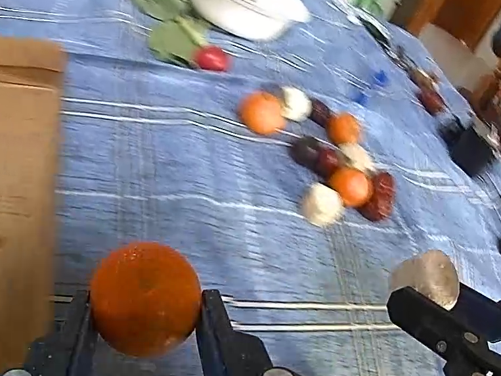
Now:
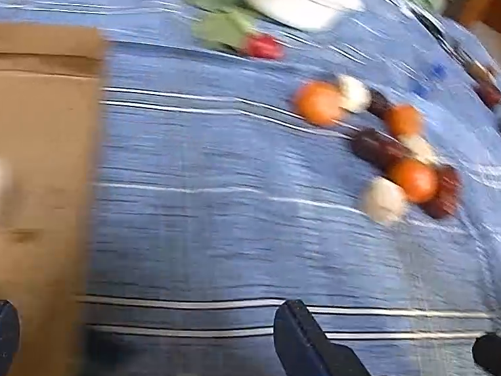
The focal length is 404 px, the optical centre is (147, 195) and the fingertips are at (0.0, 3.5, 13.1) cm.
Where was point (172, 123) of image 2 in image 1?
[125, 133]
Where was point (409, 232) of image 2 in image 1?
[345, 233]
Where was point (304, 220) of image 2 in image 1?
[247, 224]
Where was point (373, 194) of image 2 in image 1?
[312, 199]
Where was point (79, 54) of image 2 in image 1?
[39, 66]
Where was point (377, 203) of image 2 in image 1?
[316, 207]
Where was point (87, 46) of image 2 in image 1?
[47, 58]
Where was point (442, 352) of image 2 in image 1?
[377, 342]
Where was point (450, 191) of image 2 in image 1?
[385, 196]
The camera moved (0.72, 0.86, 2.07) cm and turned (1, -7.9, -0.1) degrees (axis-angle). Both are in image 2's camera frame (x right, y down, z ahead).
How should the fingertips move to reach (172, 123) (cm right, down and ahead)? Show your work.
In image 1: (125, 133)
Lens distortion: small
With the camera's turn undone = (125, 133) rotated by (-1, 7.9, 0.1) degrees = (181, 140)
Disparity in y = 140 − 123 = 17 px
Pixels from centre = 140 − 195 = -55 px
Depth = (focal length × move down − pixels from centre × move ahead) ÷ disparity = (404 × 0.86 − (-55) × 2.07) ÷ 17 = (347.44 − (-113.85)) ÷ 17 = 461.29 ÷ 17 = 27.1 cm
Right of the camera = (x − centre x) × depth ÷ focal length = (172 − 147) × 27.1 ÷ 404 = 1.7 cm
Down from the camera = (y − centre y) × depth ÷ focal length = (123 − 195) × 27.1 ÷ 404 = -4.8 cm
Offset = (right, down, depth) − fingertips = (1.7, -4.8, 27.1) − (0.0, 3.5, 13.1) = (1.7, -8.3, 14.0) cm
Between the fingers? no
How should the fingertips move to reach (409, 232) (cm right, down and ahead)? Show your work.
In image 1: (345, 233)
Lens distortion: too large to triangulate
Depth by eye ≈ 23.3 cm
Right of the camera ≈ 17.9 cm
Down from the camera ≈ 2.5 cm
Offset = (right, down, depth) − fingertips = (17.9, 2.5, 23.3) − (0.0, 3.5, 13.1) = (17.9, -1.0, 10.2) cm
Between the fingers? no
